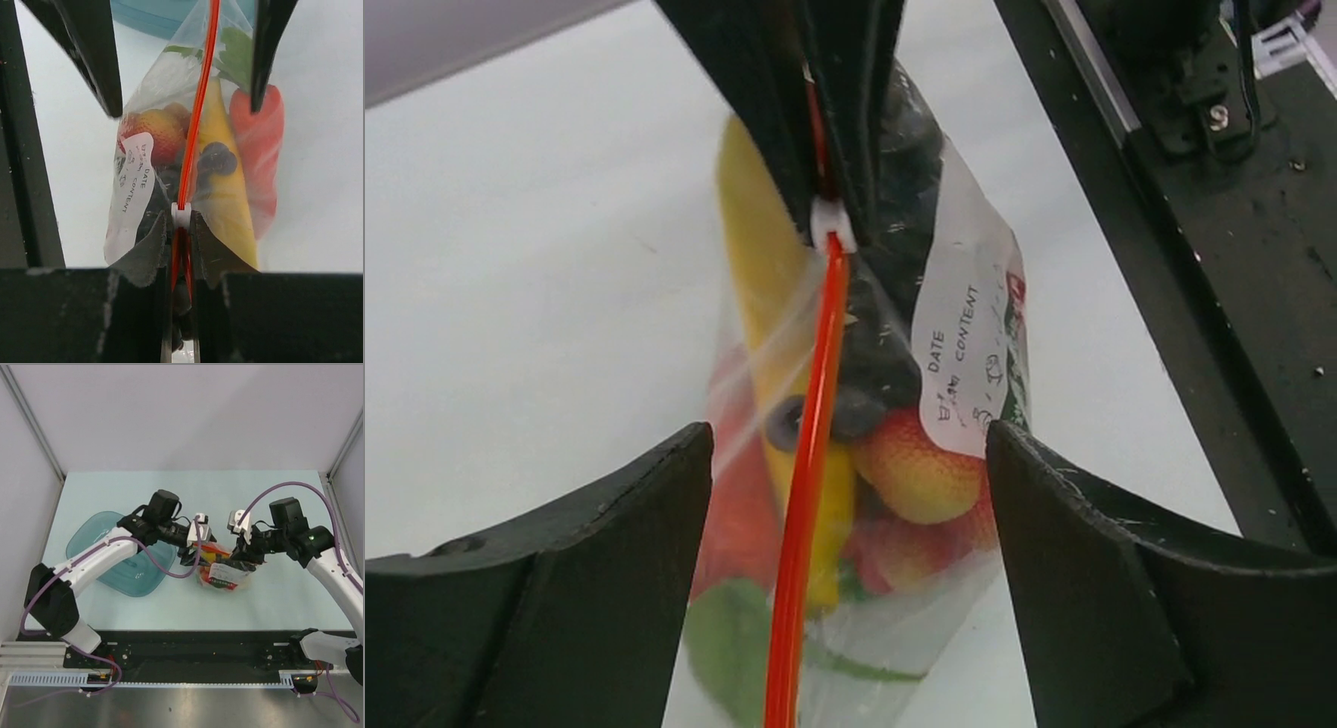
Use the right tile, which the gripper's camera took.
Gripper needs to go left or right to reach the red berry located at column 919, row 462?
Right
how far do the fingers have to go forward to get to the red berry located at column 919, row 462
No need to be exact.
Around 0.01 meters
